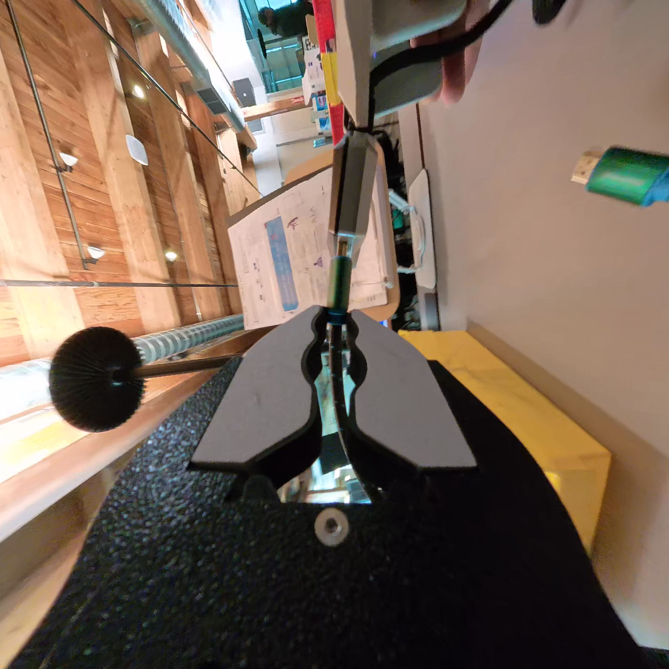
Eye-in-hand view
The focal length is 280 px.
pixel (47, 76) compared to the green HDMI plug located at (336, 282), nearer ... the green HDMI plug located at (336, 282)
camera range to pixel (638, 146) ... 6.1 inches
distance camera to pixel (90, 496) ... 93.7 inches
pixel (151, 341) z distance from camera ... 96.2 inches
